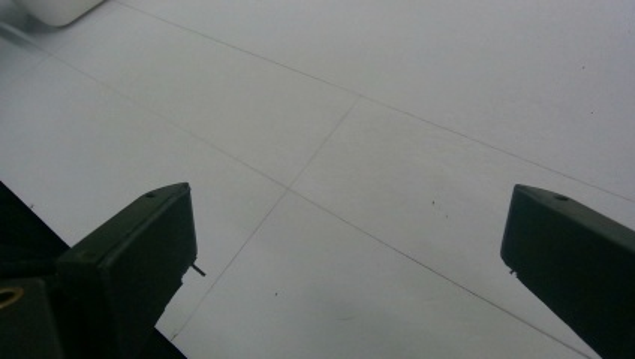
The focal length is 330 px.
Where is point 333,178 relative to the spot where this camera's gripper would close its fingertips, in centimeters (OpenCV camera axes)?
(0.2, -0.7, 10.2)

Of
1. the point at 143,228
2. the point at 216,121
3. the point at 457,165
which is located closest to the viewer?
the point at 143,228

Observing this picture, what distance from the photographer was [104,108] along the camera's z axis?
0.907 feet

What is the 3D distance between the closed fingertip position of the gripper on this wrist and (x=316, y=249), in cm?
8.8

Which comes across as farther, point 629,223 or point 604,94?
point 604,94

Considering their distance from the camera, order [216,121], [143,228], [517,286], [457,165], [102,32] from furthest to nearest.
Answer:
[102,32] → [216,121] → [457,165] → [517,286] → [143,228]

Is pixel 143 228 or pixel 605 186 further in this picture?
pixel 605 186

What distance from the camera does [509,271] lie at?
17.2 cm

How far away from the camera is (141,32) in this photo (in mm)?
326

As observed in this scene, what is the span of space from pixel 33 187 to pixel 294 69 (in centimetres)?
21.9

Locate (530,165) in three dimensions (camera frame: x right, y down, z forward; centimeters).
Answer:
(13.2, -0.9, 20.0)

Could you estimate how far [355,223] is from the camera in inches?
7.75

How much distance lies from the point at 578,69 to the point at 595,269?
232mm

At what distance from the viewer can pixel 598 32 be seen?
0.811 ft

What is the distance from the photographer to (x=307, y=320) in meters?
0.173

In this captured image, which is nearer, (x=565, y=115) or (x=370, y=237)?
(x=370, y=237)

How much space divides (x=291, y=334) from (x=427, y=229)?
0.096 meters

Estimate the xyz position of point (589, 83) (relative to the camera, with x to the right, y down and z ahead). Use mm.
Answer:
(190, -67, 225)

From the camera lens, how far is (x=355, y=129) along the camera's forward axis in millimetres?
232

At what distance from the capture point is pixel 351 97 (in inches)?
9.72

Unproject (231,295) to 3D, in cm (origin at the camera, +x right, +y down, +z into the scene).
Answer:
(-4.9, 6.6, 18.5)

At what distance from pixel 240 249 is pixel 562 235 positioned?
16.4 centimetres

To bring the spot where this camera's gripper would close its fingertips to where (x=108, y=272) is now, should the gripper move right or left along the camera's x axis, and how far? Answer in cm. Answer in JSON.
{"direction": "left", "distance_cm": 4.5}

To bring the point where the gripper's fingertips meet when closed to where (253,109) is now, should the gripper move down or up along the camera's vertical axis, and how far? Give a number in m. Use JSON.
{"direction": "up", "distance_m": 0.061}

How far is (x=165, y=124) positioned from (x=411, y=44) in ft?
0.689

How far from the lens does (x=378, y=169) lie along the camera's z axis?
21.3 centimetres

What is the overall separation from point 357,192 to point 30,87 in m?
0.323
